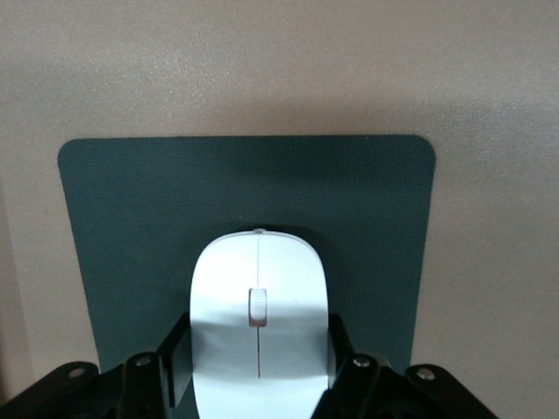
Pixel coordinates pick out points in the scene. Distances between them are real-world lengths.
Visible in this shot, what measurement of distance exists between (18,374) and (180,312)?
0.100m

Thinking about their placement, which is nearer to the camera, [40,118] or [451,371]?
[40,118]

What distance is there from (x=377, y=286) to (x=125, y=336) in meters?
0.130

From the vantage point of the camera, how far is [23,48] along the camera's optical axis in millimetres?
135

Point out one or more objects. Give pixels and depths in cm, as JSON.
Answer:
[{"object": "mouse", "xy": [258, 296], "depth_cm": 13.4}]

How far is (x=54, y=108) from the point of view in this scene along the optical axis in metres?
0.142

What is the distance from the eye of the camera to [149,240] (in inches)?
6.19

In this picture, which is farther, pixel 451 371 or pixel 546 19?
pixel 451 371

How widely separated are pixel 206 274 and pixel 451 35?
0.135m

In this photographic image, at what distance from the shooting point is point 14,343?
0.176 meters

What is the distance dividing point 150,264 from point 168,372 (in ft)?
0.190

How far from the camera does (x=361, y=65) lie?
13.5cm

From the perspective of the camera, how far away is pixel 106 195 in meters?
0.152

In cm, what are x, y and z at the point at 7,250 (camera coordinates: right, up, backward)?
(-13.2, -1.8, -16.1)

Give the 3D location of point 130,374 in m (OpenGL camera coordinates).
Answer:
(-0.048, -0.051, -0.106)

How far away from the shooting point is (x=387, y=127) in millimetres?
142

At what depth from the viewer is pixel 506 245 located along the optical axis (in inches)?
6.14
